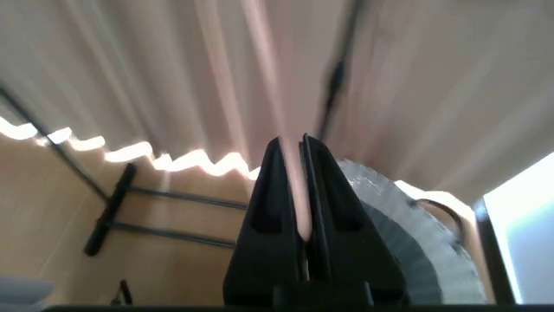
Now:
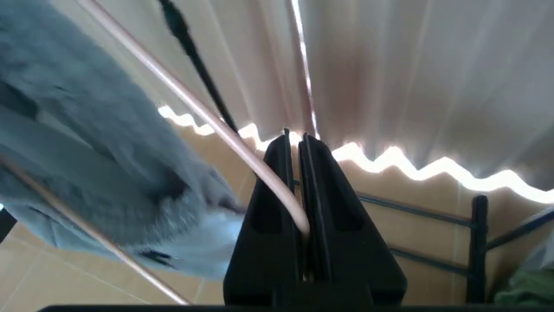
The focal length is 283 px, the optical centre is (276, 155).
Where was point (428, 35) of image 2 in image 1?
[221, 52]
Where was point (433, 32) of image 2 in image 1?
[224, 49]
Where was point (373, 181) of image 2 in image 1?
[216, 184]
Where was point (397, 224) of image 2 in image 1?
[235, 221]
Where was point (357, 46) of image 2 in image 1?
[167, 57]
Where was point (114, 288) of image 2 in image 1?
out of view
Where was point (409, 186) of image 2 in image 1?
[248, 188]
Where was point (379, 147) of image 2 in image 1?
[223, 153]
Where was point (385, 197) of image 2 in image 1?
[226, 197]
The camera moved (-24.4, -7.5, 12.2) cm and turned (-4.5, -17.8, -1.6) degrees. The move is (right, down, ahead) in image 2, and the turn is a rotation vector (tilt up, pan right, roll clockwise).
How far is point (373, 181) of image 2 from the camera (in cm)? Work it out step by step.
Same point in image 1: (216, 184)
Lens distortion: small
With the camera's turn undone = (216, 184) rotated by (4.5, 17.8, 1.6) degrees = (305, 161)
Parallax in x = 305 - 373 = -68 px
Pixels from centre = 305 - 276 = 29 px
Depth = (focal length × move right - pixels from centre × move ahead) / parallax = (283 × (-24.4) - 29 × 12.2) / (-68) = (-6905.2 - 353.8) / (-68) = -7259 / (-68) = 106.8 cm
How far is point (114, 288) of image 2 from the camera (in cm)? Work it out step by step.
Same point in image 1: out of view, so can't triangulate
Depth by eye ≈ 111.7 cm
